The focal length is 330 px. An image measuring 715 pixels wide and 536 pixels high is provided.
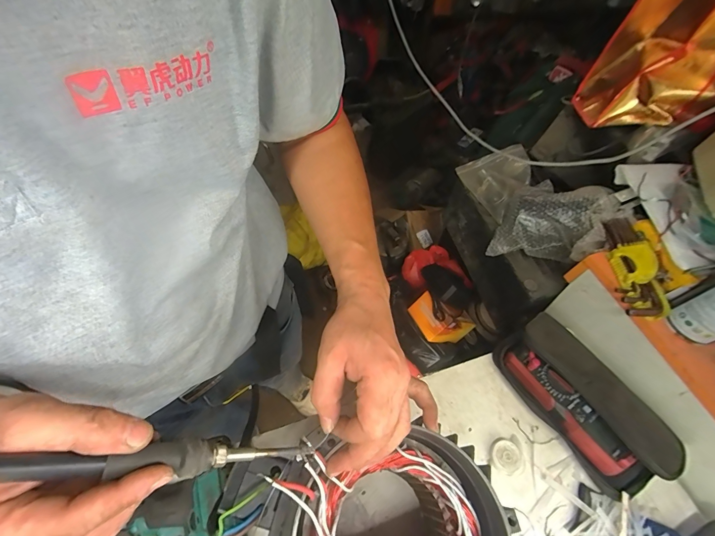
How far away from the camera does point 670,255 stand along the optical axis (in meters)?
0.466

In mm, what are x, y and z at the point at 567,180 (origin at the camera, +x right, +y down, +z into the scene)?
(421, -176, 665)

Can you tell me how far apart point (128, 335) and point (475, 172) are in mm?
720

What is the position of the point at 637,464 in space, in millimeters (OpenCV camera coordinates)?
(345, 242, 410)

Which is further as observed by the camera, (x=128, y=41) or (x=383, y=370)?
(x=383, y=370)

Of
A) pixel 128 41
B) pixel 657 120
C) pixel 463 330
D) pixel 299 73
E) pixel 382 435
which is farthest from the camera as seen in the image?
pixel 463 330

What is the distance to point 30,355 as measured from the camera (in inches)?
9.02

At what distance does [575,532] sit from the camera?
0.410 m

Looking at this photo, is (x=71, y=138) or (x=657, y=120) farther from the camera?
(x=657, y=120)

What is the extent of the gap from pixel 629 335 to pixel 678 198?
0.696 feet

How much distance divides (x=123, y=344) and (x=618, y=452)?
0.566 metres

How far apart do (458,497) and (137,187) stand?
0.344m

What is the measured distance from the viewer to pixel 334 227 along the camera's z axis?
13.04 inches

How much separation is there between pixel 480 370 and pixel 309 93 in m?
0.448

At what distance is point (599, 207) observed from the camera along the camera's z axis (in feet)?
1.780

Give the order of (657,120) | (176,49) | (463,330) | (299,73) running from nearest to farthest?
(176,49)
(299,73)
(657,120)
(463,330)

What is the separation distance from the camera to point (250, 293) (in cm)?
36.4

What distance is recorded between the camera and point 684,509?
0.444 metres

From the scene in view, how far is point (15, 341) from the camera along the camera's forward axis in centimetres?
22.0

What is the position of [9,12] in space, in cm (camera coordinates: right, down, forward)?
(-14.3, -10.5, 13.7)

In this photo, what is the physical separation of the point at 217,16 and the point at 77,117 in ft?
0.330

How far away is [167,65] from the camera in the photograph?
19.2cm

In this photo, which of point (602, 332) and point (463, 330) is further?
point (463, 330)
